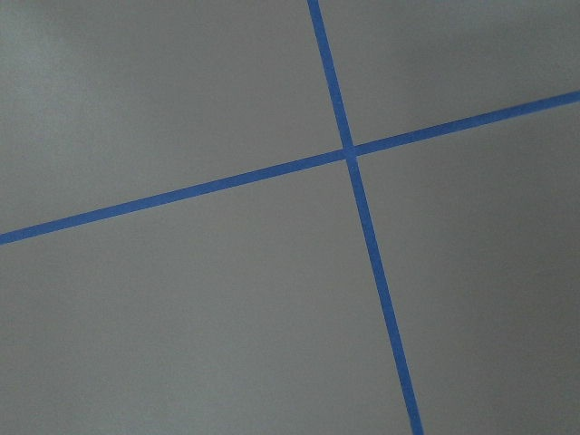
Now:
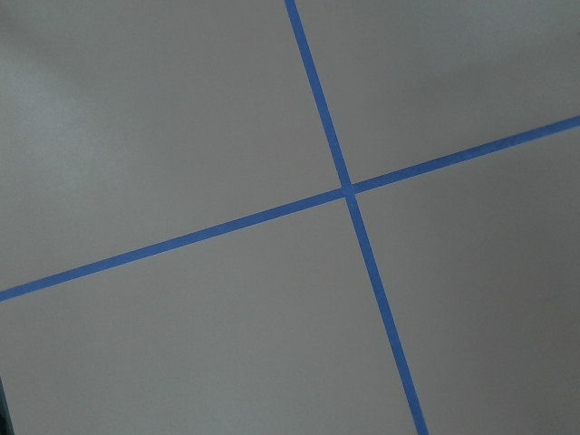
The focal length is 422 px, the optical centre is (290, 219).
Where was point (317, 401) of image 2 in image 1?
[305, 366]
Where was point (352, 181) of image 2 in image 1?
[354, 143]
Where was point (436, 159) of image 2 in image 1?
[442, 125]
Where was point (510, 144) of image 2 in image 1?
[520, 113]
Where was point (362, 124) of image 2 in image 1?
[369, 83]
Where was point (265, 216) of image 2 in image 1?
[262, 174]
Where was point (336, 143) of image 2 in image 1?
[340, 102]
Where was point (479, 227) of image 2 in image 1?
[482, 197]
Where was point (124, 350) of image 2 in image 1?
[108, 306]
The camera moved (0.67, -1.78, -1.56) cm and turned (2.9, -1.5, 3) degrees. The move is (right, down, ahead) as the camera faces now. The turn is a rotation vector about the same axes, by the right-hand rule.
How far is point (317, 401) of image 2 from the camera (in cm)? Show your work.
Match in image 1: (305, 366)
Lens distortion: small
Corrected for the turn = (305, 366) rotated by (-2.9, 1.5, -3) degrees = (325, 389)
Parallax in y = 389 - 401 = -12 px
Pixels from centre = 389 - 219 = 170 px
Depth = (focal length × move down - pixels from centre × move ahead) / parallax = (422 × (-1.78) - 170 × (-1.56)) / (-12) = (-751.16 - (-265.2)) / (-12) = -485.96 / (-12) = 40.5 cm
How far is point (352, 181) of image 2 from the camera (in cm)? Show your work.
Match in image 1: (354, 143)
Lens distortion: small
Corrected for the turn = (354, 143) rotated by (-2.9, 1.5, -3) degrees = (361, 161)
Parallax in y = 161 - 181 = -20 px
Pixels from centre = 161 - 219 = -58 px
Depth = (focal length × move down - pixels from centre × move ahead) / parallax = (422 × (-1.78) - (-58) × (-1.56)) / (-20) = (-751.16 - 90.48) / (-20) = -841.64 / (-20) = 42.1 cm
